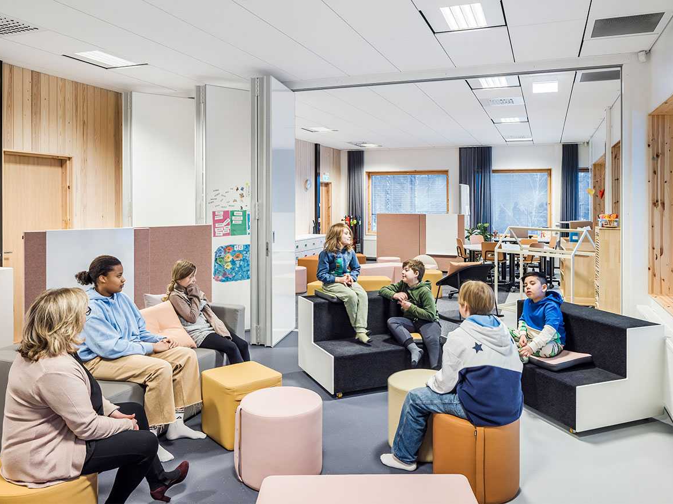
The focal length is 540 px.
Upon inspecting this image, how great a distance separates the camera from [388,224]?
1045cm

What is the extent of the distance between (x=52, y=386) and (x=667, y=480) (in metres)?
3.07

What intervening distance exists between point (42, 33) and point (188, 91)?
6.81ft

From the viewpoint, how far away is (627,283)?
191 inches

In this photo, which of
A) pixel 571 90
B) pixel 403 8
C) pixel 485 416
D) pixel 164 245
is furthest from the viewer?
pixel 571 90

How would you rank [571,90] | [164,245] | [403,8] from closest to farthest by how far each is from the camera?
[403,8] → [164,245] → [571,90]

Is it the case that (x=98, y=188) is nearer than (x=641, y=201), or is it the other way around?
(x=641, y=201)

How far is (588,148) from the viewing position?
11721 mm

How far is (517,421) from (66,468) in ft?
6.81

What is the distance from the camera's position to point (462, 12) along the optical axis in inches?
157

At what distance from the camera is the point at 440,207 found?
13.3 m

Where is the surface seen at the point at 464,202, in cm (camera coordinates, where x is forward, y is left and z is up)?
(1183, -280, 109)

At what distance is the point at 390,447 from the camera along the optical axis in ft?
10.9

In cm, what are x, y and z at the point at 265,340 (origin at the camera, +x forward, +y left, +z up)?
(576, 75, -95)

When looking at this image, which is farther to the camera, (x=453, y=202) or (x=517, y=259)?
(x=453, y=202)

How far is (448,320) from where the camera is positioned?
6841 mm

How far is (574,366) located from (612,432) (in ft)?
1.54

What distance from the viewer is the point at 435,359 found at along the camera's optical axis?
4346 millimetres

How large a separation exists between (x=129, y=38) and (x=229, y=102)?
153 centimetres

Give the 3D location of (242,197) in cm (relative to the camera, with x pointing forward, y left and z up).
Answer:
(609, 106, 62)

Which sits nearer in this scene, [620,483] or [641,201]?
[620,483]

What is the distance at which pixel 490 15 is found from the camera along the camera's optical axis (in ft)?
13.1

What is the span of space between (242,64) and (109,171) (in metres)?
2.35
